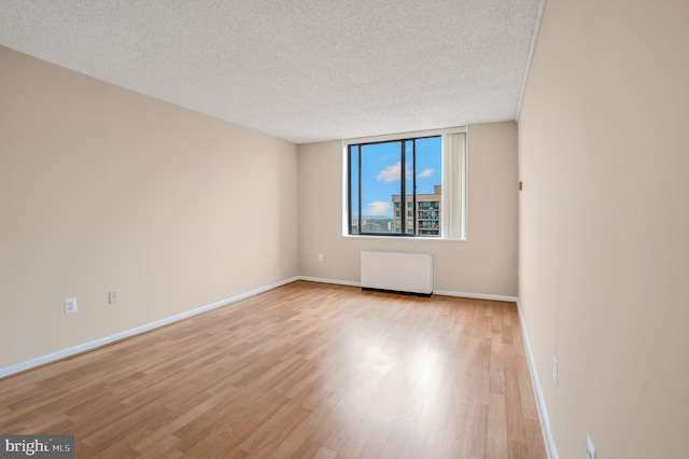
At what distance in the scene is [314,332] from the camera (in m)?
3.48

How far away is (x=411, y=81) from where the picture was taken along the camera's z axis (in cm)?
316

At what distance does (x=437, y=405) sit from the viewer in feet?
6.99

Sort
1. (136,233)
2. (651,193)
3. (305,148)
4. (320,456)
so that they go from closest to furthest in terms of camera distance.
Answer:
1. (651,193)
2. (320,456)
3. (136,233)
4. (305,148)

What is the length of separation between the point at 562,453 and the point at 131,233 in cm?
388

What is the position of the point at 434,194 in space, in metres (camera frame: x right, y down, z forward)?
(1.45, -0.56, 5.19)

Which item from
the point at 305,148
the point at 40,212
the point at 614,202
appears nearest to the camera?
the point at 614,202

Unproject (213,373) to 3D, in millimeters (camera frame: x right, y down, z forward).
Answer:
(-1058, 1162, 2605)

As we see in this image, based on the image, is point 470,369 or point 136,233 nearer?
point 470,369

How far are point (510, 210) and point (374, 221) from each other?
2182 millimetres

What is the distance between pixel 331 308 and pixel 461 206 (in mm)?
2500

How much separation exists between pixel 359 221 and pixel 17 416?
15.3ft

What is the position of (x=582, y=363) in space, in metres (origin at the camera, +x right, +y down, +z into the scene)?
(0.87, 0.49, 1.18)

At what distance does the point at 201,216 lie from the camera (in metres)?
4.18

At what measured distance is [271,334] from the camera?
135 inches

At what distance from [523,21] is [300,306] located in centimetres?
381

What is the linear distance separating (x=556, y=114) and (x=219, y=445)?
2.54 metres

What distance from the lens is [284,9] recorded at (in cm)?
205

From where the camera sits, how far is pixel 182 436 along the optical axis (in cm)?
184

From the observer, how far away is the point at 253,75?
303 cm

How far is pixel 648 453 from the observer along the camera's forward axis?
68cm

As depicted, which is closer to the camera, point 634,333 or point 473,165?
point 634,333
